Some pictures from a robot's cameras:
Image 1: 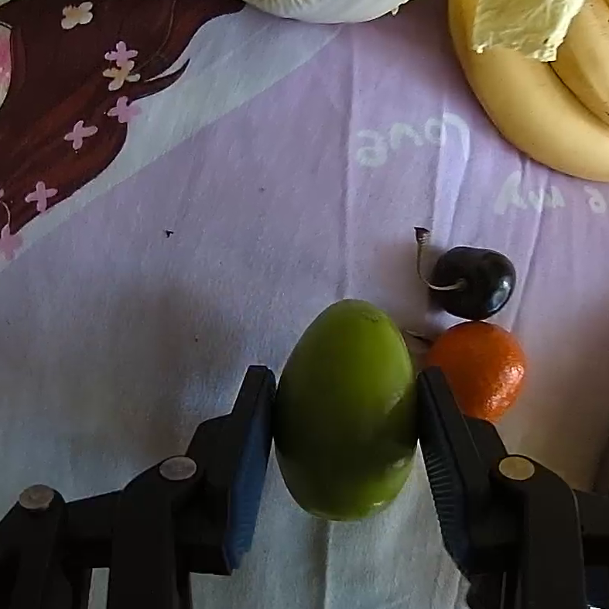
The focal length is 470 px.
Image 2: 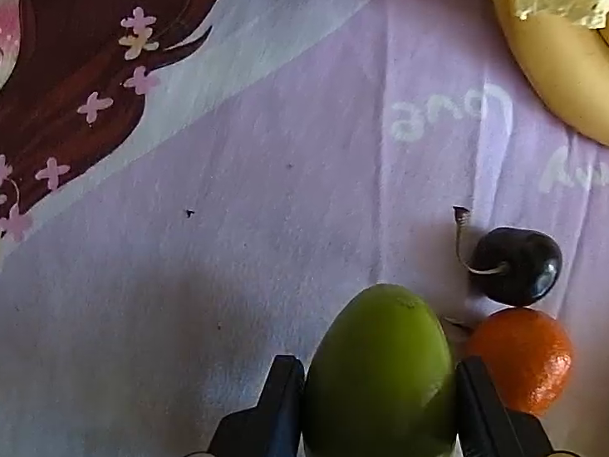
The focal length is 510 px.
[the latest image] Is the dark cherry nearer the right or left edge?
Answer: Right
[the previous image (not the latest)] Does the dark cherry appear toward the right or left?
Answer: Right
